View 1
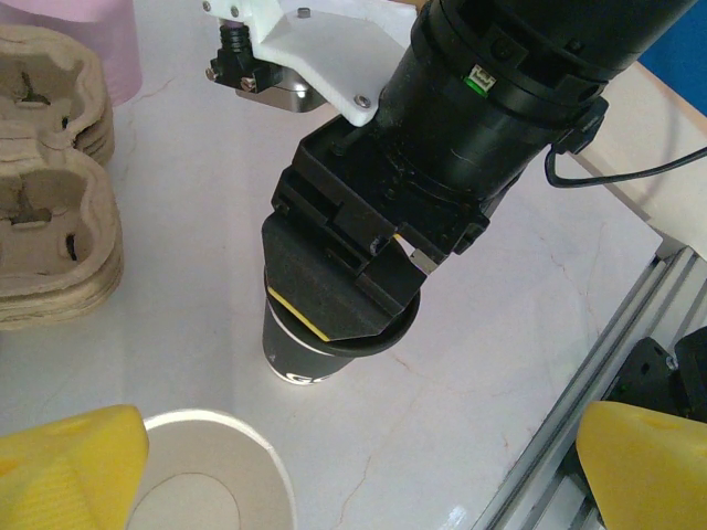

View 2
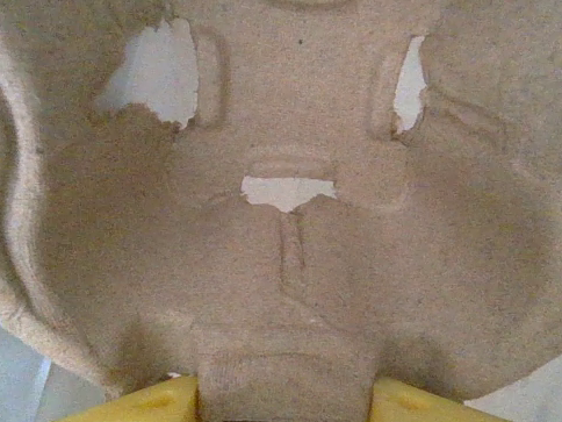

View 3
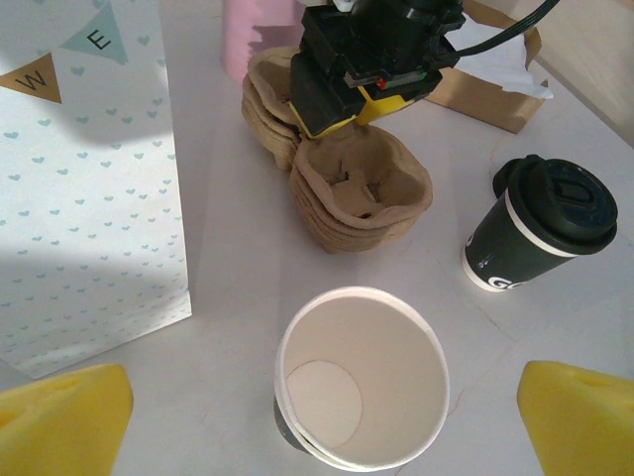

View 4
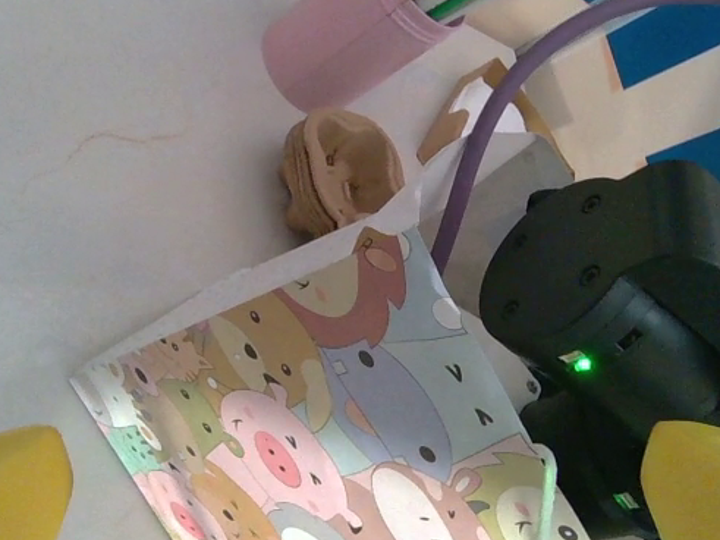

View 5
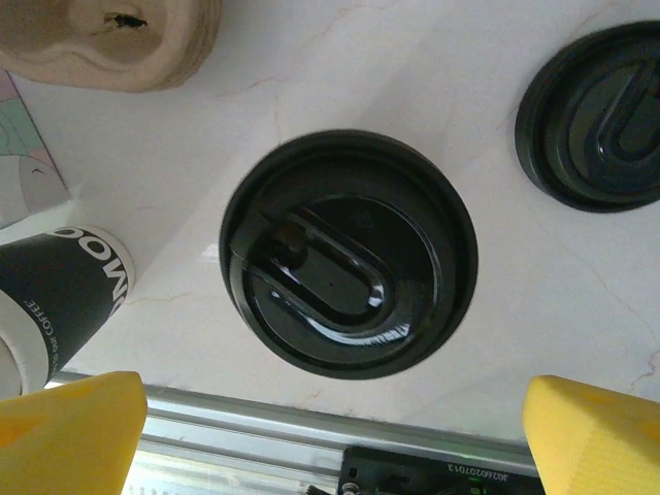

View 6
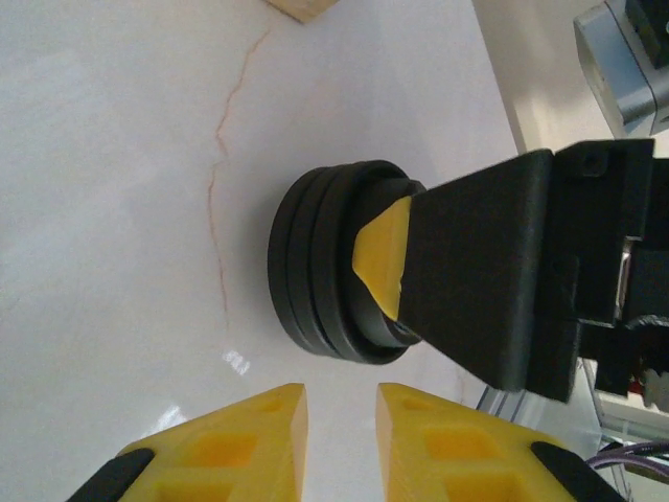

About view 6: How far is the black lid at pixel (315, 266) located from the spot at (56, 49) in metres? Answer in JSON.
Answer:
{"result_m": 0.117}
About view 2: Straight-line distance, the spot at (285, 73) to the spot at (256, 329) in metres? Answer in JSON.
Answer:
{"result_m": 0.061}
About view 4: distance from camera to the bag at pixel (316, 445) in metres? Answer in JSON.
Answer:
{"result_m": 0.219}
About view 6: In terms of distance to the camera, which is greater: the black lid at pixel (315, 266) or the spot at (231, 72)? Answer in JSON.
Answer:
{"result": "spot at (231, 72)"}
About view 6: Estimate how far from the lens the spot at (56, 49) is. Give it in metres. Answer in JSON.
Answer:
{"result_m": 0.140}
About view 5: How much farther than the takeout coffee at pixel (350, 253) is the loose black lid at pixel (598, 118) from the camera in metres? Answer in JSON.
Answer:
{"result_m": 0.063}
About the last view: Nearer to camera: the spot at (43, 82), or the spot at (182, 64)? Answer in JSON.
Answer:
{"result": "spot at (43, 82)"}
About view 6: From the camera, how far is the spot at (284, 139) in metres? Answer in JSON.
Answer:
{"result_m": 0.207}
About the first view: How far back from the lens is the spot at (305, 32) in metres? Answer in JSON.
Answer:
{"result_m": 0.163}
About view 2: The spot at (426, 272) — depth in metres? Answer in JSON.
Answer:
{"result_m": 0.096}
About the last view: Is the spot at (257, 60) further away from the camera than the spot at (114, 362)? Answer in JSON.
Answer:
{"result": true}
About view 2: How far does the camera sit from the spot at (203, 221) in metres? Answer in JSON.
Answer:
{"result_m": 0.106}
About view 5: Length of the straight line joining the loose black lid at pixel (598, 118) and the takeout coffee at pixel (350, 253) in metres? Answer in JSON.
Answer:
{"result_m": 0.146}
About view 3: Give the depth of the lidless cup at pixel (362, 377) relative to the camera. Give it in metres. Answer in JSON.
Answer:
{"result_m": 0.281}
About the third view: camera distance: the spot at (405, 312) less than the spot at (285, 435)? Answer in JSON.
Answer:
{"result": true}
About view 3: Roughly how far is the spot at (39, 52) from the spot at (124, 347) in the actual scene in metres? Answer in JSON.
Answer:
{"result_m": 0.234}
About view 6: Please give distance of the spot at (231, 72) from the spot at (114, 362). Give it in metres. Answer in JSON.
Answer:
{"result_m": 0.132}
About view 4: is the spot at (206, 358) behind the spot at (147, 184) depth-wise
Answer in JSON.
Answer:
{"result": false}
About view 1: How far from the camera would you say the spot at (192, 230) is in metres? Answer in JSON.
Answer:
{"result_m": 0.364}
